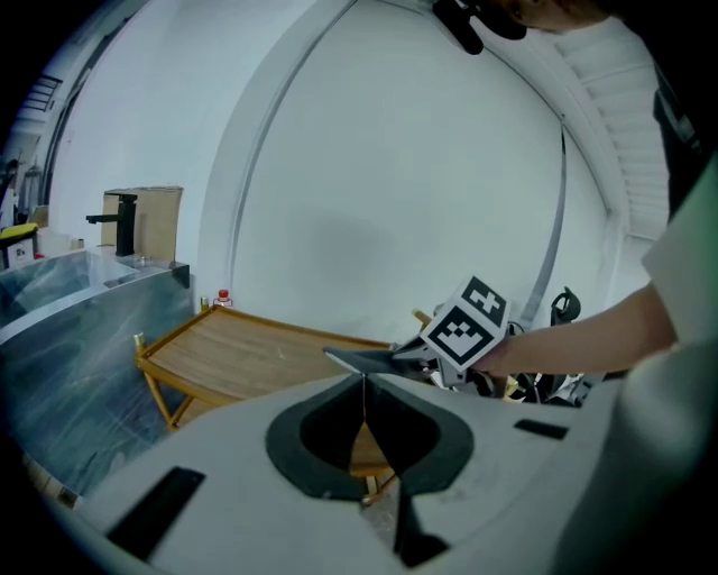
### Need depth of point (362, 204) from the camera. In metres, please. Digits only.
0.558

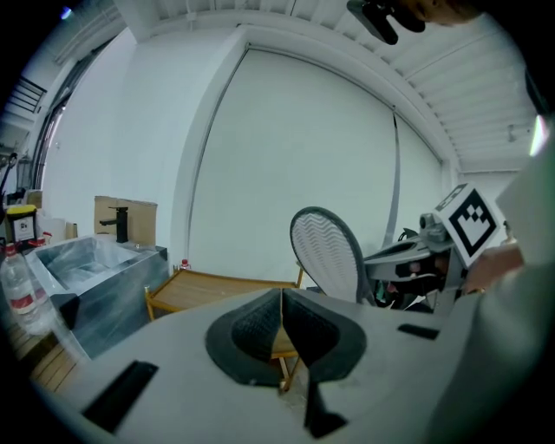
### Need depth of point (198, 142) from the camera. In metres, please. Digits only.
0.640

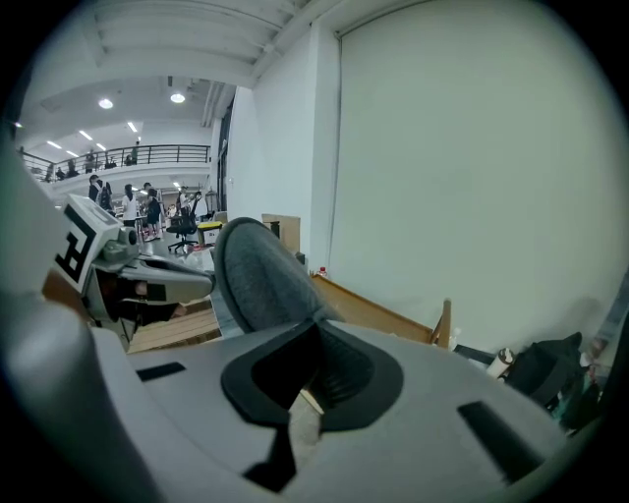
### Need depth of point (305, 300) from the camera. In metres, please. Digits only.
0.111

